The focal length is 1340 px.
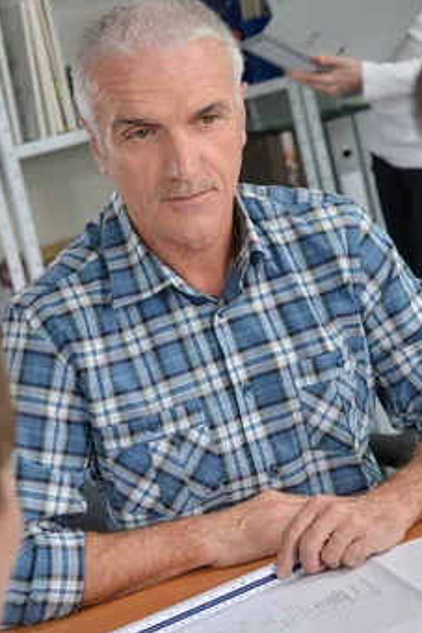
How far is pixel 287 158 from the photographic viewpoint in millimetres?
3841

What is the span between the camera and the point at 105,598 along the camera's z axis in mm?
1600

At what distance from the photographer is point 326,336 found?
188 cm

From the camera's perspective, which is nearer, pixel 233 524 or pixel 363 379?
pixel 233 524

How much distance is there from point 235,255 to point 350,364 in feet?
0.75

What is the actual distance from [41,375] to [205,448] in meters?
0.24

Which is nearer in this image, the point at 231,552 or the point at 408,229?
the point at 231,552

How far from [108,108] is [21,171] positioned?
2087 millimetres

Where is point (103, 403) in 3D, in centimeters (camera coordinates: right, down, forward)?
(-14, 12, 180)

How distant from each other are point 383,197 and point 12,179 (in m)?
1.00

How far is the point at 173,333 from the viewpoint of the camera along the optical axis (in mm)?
1846

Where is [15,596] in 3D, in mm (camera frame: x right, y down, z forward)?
(-226, 326, 1562)

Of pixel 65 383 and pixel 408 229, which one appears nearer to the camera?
pixel 65 383

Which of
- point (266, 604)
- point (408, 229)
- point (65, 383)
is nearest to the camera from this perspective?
point (266, 604)

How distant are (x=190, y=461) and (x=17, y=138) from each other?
6.56ft

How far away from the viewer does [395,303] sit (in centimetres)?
190

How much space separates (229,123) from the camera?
1.91m

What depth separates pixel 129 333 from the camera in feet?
6.04

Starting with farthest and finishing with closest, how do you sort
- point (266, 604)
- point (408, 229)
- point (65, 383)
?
point (408, 229)
point (65, 383)
point (266, 604)

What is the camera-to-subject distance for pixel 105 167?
1.96 meters

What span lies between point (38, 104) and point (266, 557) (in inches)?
90.7

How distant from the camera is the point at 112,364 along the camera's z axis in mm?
1817

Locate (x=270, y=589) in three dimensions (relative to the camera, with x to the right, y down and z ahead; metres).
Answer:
(0.07, 0.30, 1.47)
